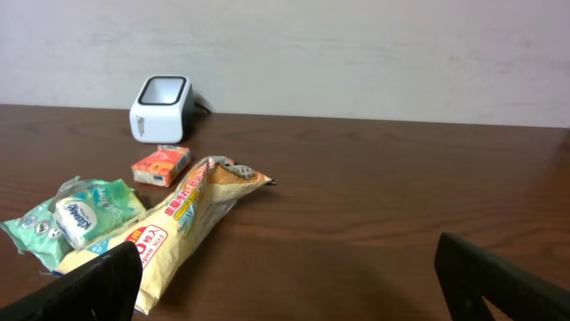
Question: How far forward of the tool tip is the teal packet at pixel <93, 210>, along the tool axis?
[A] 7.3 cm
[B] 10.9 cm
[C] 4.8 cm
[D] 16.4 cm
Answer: D

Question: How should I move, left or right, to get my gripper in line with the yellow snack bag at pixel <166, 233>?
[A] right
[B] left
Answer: B

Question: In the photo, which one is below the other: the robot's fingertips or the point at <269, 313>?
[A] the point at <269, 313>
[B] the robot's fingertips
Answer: A

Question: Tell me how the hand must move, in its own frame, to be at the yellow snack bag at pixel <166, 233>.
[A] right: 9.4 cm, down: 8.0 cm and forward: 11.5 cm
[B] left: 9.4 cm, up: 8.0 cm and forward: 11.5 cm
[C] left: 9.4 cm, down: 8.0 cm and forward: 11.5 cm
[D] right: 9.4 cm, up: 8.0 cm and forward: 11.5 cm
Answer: C

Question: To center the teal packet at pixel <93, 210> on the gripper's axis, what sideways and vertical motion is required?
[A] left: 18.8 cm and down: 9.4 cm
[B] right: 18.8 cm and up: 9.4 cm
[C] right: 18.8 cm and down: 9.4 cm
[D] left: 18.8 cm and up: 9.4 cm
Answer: A

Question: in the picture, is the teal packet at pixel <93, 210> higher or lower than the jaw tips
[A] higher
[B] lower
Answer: A

